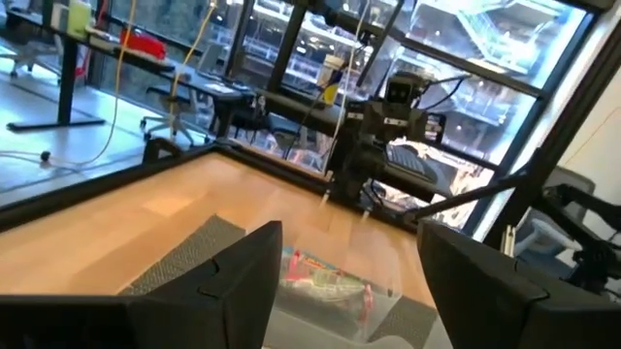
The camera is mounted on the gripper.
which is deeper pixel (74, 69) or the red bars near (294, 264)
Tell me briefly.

Pixel (74, 69).

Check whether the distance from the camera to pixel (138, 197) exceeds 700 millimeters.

nope

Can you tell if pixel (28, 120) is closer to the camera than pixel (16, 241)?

nope

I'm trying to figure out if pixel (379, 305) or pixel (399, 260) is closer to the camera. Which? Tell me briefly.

Pixel (379, 305) sits closer.

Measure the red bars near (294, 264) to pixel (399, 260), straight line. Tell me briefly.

My estimate is 299 millimeters.

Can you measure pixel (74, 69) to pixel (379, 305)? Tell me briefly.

roughly 3161 millimeters

